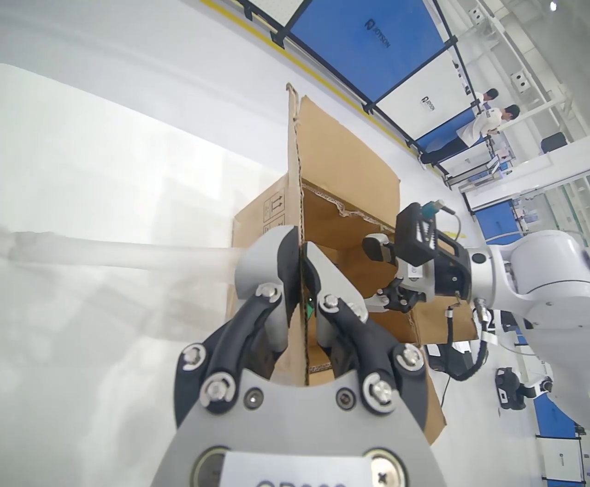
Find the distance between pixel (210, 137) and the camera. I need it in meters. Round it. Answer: Approximately 1.16 m.
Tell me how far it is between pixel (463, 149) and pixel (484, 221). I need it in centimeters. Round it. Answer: Just about 303 cm.
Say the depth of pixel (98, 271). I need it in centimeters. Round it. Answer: About 25 cm from the camera.
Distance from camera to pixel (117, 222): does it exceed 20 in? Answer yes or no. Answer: No.
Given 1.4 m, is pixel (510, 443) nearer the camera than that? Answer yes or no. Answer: No.
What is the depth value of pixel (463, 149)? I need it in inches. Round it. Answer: 146 in, roughly.
